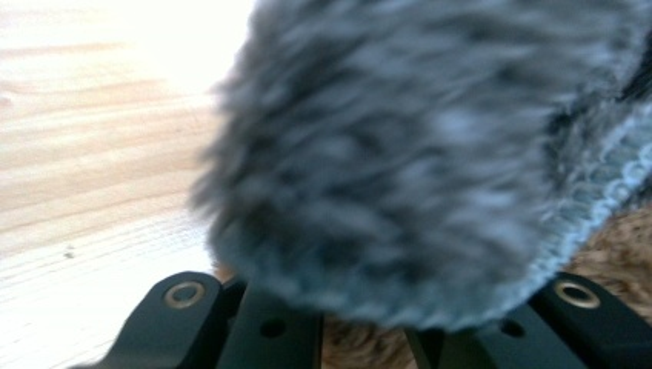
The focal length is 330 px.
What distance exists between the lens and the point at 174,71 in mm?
206

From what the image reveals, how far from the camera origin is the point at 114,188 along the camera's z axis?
0.532 ft

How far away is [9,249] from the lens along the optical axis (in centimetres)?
13.9

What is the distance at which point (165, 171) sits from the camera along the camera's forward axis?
173 millimetres

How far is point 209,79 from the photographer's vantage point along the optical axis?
211 millimetres

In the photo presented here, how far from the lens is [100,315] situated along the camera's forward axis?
0.446 feet

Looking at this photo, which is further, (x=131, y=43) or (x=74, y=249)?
(x=131, y=43)

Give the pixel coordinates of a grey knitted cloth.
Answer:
[415, 154]

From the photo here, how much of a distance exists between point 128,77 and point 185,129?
4.9 centimetres

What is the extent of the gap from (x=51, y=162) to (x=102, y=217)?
4.0 centimetres

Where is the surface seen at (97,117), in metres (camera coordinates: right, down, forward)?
(-0.123, -0.036, 0.178)

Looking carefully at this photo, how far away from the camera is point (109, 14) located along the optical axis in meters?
0.215

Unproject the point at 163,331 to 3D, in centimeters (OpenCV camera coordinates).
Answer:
(-2.6, 2.4, 5.3)

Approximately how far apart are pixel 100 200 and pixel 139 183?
0.059 ft

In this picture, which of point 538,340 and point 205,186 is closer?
point 538,340

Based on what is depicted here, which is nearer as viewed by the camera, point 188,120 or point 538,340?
point 538,340

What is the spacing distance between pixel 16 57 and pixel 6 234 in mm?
106

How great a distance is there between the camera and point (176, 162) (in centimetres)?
17.7
